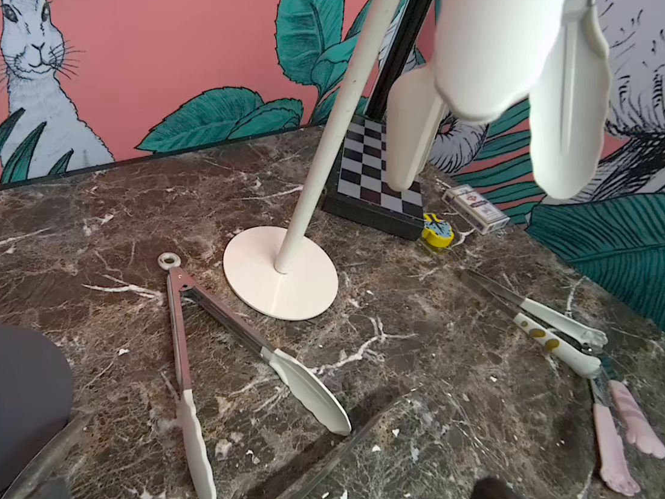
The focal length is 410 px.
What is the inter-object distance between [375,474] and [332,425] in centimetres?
5.1

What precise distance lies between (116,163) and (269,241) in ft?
0.819

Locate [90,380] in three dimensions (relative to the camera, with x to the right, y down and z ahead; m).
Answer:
(-0.205, 0.104, 0.312)

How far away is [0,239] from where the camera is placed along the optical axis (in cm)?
37.1

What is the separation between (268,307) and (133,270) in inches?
5.86

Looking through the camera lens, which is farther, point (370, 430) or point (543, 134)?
point (370, 430)

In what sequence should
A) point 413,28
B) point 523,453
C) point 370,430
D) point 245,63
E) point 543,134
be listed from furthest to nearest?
point 413,28 > point 245,63 > point 523,453 > point 370,430 > point 543,134

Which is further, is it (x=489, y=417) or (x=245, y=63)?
(x=245, y=63)

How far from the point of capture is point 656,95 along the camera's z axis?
0.660 m

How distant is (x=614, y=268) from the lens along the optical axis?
29.51 inches

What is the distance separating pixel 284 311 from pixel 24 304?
25.4cm

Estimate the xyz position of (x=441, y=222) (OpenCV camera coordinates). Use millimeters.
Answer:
(156, -37, 646)

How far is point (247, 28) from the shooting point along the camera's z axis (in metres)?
0.600

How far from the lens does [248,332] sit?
1.243 feet

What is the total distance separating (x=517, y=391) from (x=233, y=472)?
0.326 metres

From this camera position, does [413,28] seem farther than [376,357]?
Yes

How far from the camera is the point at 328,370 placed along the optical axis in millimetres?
408

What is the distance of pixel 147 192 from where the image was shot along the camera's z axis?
1.631 feet

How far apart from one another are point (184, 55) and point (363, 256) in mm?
357

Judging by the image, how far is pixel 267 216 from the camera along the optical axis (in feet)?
1.797

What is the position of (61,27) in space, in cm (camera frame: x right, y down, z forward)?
(-30.0, -23.1, 41.4)

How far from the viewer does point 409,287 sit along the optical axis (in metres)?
0.541

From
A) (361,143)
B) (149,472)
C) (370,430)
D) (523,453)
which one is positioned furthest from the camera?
(361,143)
